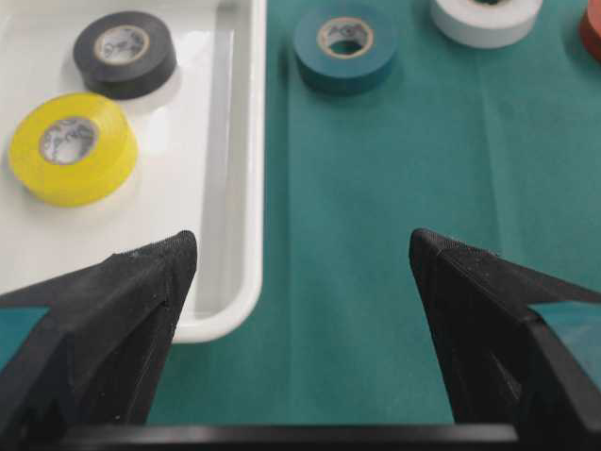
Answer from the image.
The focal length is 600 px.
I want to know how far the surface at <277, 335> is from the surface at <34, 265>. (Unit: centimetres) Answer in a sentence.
As the crow flies, the surface at <277, 335> to the surface at <34, 265> is 15.1 centimetres.
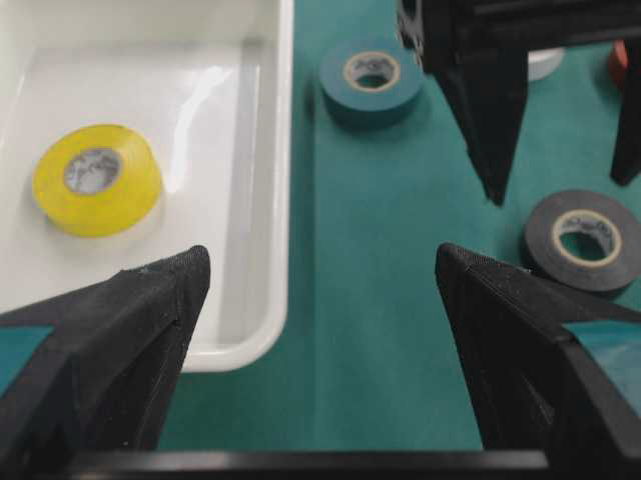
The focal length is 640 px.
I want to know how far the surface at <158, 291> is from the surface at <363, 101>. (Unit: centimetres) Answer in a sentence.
As the crow flies, the surface at <158, 291> to the surface at <363, 101> is 31.4 centimetres.
